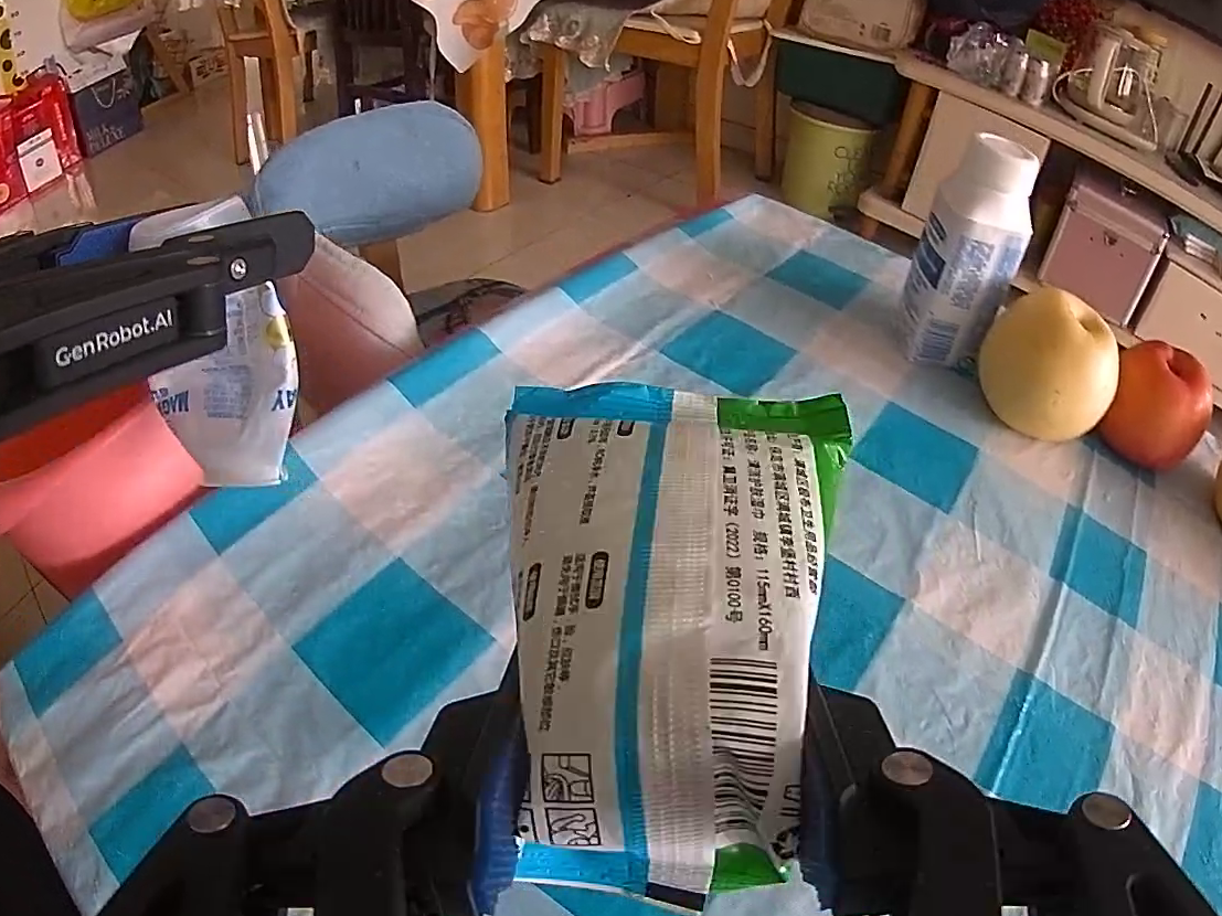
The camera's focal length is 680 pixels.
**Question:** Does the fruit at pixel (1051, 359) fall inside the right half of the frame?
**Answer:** Yes

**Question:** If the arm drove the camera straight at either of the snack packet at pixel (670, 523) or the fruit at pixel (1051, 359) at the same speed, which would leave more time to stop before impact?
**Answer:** The fruit

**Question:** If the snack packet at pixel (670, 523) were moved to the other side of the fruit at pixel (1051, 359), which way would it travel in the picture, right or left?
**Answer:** Right

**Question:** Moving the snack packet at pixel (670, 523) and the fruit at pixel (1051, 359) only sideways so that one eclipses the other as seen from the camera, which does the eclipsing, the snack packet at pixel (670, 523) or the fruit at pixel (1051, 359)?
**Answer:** The snack packet

